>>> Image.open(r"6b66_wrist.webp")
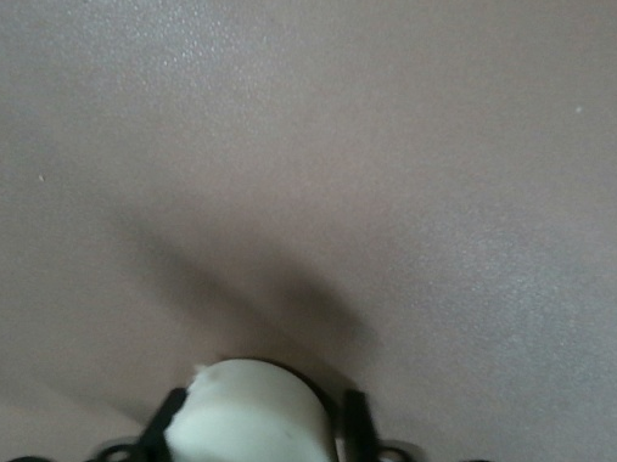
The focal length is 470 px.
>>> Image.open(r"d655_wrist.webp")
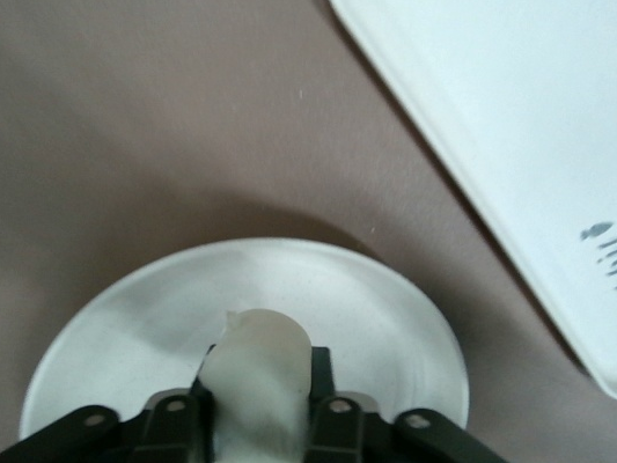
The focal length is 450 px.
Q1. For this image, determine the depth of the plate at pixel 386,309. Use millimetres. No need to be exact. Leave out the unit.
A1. 201

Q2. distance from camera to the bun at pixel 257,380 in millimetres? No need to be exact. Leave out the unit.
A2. 125

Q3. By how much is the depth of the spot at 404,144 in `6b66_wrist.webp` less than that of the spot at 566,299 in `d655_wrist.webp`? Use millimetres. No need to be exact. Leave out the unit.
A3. 80

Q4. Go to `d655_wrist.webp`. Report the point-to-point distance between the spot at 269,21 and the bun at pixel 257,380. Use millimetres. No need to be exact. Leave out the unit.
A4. 123

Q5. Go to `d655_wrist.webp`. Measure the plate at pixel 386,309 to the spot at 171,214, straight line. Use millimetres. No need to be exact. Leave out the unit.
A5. 101

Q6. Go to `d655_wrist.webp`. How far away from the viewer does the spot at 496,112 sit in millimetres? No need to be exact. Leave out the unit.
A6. 180

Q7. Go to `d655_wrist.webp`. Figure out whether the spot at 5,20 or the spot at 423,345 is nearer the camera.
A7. spot at 5,20

